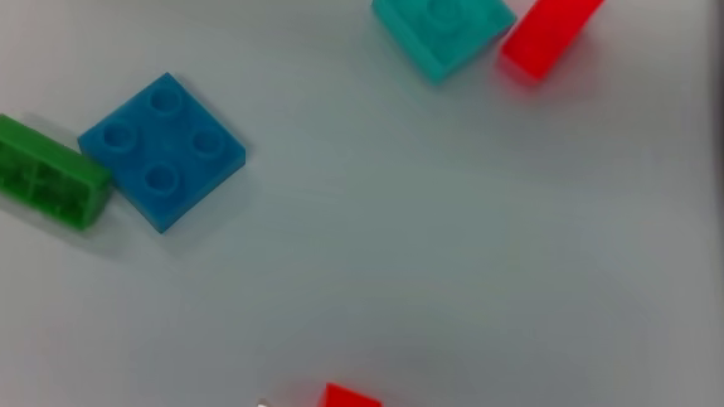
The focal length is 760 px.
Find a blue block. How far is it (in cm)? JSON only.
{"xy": [165, 150], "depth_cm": 20.2}
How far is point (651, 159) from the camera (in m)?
0.241
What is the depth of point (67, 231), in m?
0.200
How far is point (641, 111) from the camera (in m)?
0.246
